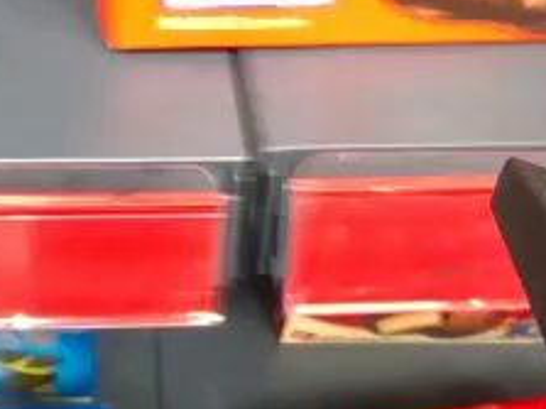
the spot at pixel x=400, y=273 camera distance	24 cm.
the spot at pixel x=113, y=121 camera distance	22 cm.
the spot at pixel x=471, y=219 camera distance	23 cm.
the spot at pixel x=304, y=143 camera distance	22 cm.
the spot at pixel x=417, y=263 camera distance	23 cm.
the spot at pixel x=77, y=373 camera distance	51 cm.
